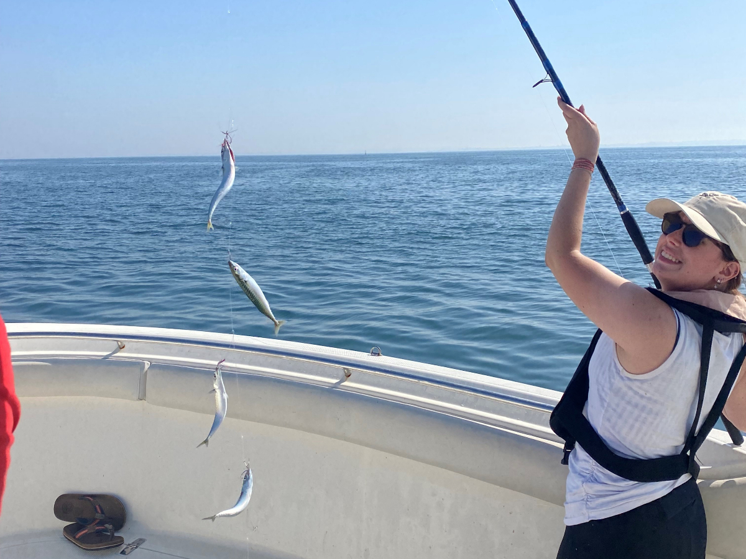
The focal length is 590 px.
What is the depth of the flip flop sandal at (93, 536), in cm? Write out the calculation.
Endpoints: (64, 535), (123, 538)
Actual size ≈ 29.2 cm
Size in pixels = sqrt((123 - 64)^2 + (538 - 535)^2) = 59 px
Distance from the camera = focal length * actual size / size in pixels = 590 * 29.2 / 59 = 292.0 cm
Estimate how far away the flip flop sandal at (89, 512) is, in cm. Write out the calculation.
Endpoints: (55, 502), (126, 516)
Actual size ≈ 36.5 cm
Size in pixels = sqrt((126 - 55)^2 + (516 - 502)^2) = 72 px
Distance from the camera = focal length * actual size / size in pixels = 590 * 36.5 / 72 = 299.1 cm
